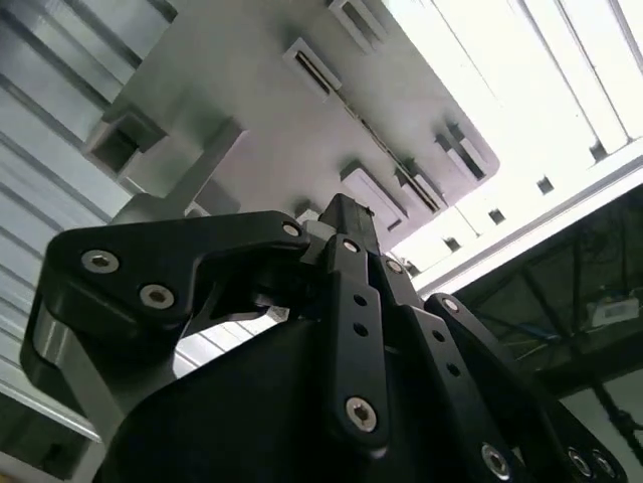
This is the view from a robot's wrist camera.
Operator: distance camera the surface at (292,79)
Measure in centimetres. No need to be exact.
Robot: About 25 centimeters.
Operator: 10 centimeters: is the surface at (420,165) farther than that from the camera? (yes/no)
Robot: Yes.
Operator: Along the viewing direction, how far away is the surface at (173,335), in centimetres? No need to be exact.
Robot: That's 7 centimeters.
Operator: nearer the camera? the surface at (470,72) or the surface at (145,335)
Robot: The surface at (145,335), by the look of it.
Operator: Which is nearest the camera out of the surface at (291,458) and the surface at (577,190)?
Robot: The surface at (291,458) is nearer the lens.
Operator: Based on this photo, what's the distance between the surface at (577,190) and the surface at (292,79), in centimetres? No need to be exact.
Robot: It comes to 22 centimeters.
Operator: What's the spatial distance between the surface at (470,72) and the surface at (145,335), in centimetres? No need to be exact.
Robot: Approximately 26 centimeters.
